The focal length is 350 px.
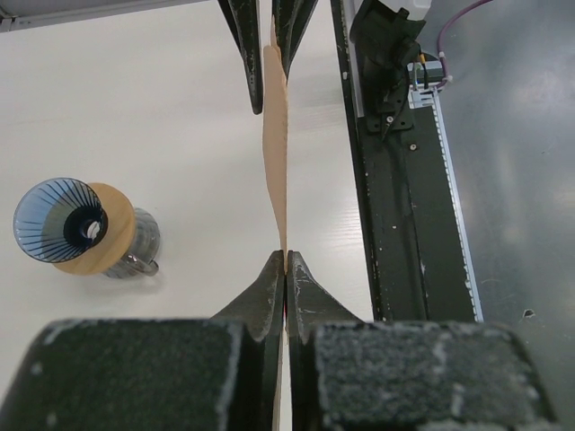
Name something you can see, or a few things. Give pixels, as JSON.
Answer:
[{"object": "clear glass jug", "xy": [137, 244]}, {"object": "edge-on filter", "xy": [276, 134]}]

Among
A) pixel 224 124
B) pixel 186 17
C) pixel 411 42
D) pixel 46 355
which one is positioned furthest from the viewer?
pixel 186 17

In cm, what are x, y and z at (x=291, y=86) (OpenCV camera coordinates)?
(0.2, -22.2, 59.1)

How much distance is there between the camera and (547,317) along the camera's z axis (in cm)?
44.7

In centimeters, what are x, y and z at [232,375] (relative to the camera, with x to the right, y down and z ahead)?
(-0.6, 1.6, 3.5)

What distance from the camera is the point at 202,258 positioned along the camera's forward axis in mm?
524

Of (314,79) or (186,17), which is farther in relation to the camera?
(186,17)

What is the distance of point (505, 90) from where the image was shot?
541mm

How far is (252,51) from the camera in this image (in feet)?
0.537

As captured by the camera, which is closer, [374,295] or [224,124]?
[374,295]

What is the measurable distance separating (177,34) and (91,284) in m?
0.469

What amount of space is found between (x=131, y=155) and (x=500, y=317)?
605 millimetres

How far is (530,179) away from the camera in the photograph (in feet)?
1.636

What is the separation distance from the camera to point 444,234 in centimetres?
49.0

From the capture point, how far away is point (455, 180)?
511 millimetres

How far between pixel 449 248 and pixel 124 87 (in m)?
0.608

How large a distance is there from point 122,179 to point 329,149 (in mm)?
341

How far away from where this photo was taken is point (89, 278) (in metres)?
0.534
